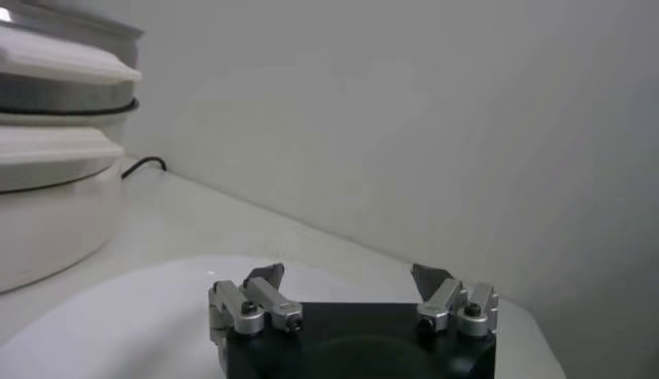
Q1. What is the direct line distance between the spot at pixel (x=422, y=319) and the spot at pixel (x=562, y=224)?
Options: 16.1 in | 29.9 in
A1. 16.1 in

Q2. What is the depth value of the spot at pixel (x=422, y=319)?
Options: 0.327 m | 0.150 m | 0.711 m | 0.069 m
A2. 0.150 m

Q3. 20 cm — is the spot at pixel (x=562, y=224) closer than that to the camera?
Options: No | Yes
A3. No

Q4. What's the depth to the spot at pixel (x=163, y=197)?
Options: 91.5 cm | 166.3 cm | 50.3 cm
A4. 50.3 cm

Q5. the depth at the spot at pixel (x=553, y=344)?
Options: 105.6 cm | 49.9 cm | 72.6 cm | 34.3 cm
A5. 49.9 cm

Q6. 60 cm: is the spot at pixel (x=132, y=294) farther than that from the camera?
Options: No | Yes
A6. No

